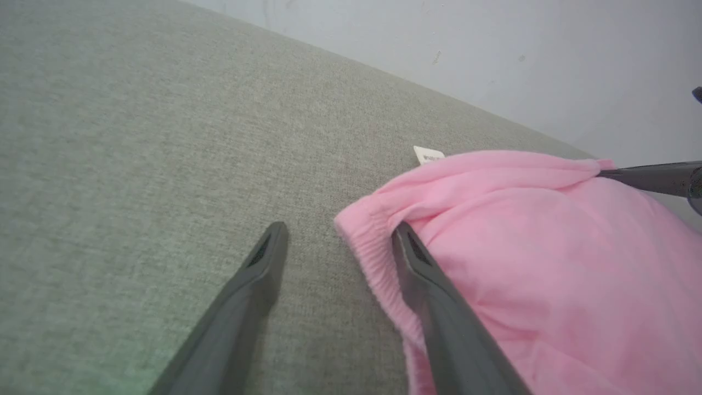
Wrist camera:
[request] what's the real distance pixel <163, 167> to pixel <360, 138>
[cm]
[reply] My estimate is 9.9 cm.
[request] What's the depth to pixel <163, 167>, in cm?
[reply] 10.9 cm, roughly.
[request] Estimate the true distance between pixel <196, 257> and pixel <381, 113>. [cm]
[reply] Looks like 14.7 cm.
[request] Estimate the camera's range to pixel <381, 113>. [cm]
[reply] 19.2 cm, roughly.
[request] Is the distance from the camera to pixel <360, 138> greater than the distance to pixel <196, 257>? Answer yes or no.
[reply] yes
